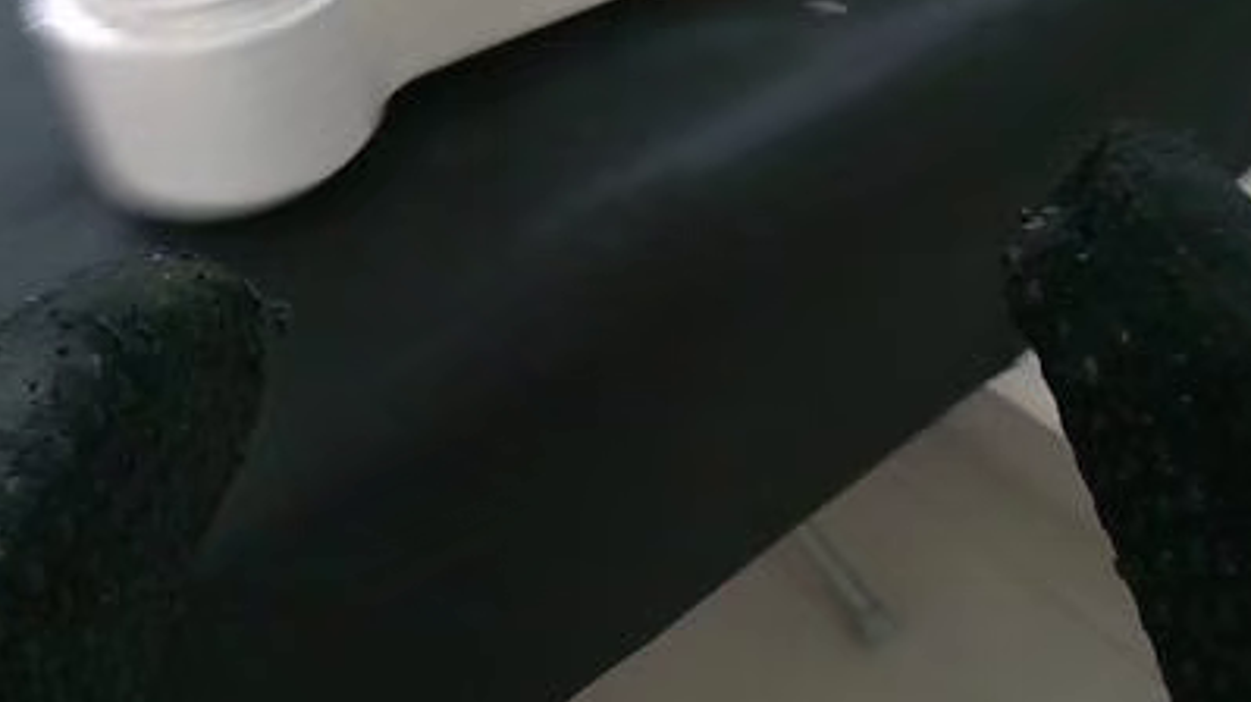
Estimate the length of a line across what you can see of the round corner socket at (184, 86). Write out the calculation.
Real span ≈ 5.3 cm
Opposite edges: (61, 93), (384, 76)
Apparent span = sqrt((384 - 61)^2 + (93 - 76)^2) = 323 px
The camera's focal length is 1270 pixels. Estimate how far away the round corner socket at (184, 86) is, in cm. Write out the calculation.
Depth = focal length * real span / apparent span = 1270 * 5.3 / 323 = 20.8 cm
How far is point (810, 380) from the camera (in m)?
0.250
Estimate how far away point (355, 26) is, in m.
0.211
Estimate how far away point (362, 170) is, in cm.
22.7
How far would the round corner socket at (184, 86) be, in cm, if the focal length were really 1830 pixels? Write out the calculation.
Depth = focal length * real span / apparent span = 1830 * 5.3 / 323 = 30.0 cm
